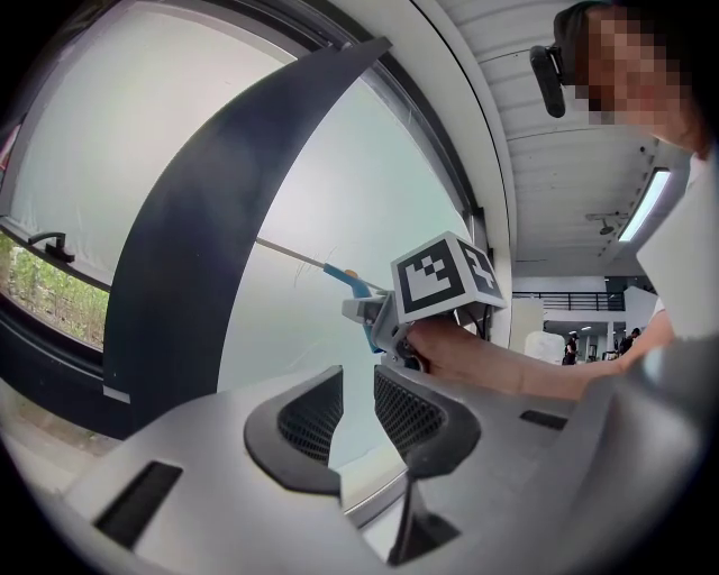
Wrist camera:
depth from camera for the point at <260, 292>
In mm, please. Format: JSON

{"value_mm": 240}

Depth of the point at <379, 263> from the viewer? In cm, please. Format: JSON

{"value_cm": 42.7}

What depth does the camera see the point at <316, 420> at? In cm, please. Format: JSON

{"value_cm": 7.1}

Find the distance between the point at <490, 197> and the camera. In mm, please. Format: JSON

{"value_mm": 1291}

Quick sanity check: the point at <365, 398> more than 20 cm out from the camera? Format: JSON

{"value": true}

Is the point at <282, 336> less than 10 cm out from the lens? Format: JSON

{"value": false}

